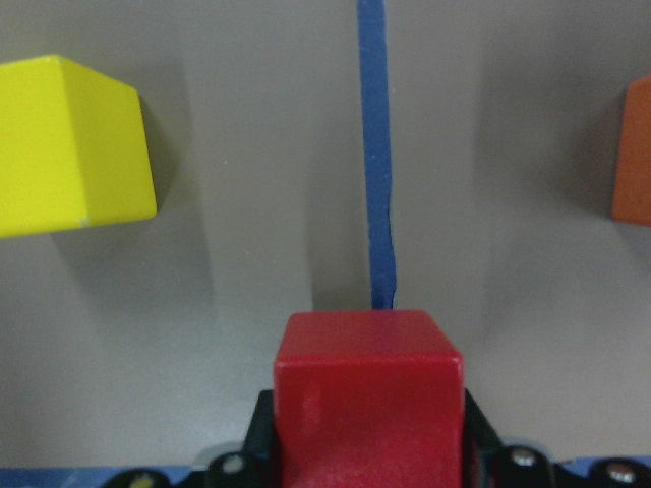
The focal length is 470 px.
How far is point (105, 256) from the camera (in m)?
0.19
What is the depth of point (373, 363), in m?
0.13
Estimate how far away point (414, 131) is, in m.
0.18
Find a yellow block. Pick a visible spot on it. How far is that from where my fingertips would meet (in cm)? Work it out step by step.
Where the fingertips would meet: at (362, 414), depth ≈ 16.0 cm
Yellow block: at (75, 170), depth ≈ 13.7 cm
Ahead = object depth - fingertip depth = 13.7 - 16.0 = -2.3 cm
Right of the fingertips ≈ -8.5 cm
Down from the fingertips ≈ -7.9 cm
Total distance = √(ahead² + right² + down²) = √((-2.3)² + (-8.5)² + (-7.9)²) = 11.8 cm
